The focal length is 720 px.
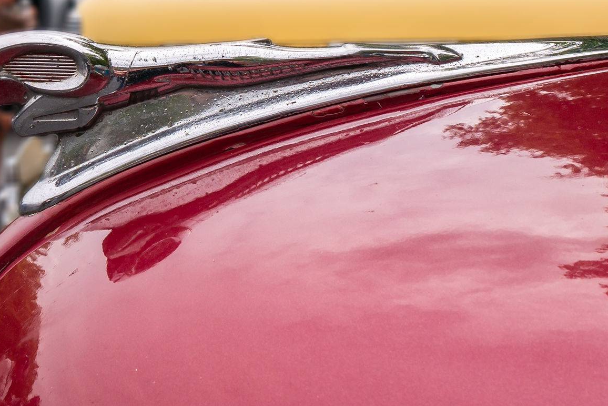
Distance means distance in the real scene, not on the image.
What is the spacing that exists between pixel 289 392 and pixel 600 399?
0.90 ft

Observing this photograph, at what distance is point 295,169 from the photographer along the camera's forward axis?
90 cm

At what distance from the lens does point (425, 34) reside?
2546 millimetres

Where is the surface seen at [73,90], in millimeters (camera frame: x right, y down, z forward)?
(-287, -140, 909)

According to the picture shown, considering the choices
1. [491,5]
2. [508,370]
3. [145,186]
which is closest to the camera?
[508,370]

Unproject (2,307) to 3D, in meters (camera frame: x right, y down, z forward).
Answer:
(-0.36, 0.12, 0.87)

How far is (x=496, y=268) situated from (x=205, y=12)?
7.43 ft

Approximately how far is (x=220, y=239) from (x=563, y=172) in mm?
400

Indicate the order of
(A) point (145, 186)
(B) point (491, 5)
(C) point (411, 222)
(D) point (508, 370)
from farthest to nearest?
(B) point (491, 5)
(A) point (145, 186)
(C) point (411, 222)
(D) point (508, 370)

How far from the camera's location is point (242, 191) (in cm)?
88

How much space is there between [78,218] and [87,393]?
10.7 inches

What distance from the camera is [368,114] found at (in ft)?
3.25

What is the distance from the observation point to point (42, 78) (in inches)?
36.2

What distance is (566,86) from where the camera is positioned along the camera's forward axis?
0.99m

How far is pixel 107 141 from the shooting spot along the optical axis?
0.95 metres

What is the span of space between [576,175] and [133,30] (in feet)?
7.82

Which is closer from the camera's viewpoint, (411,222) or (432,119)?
(411,222)

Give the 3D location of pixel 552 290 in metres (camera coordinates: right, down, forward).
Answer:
(0.24, 0.08, 0.68)

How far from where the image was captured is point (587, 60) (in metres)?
1.06

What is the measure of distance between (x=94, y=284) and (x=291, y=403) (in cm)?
29

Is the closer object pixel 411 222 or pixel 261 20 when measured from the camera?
pixel 411 222

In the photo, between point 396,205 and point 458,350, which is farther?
point 396,205

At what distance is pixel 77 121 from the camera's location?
94 centimetres
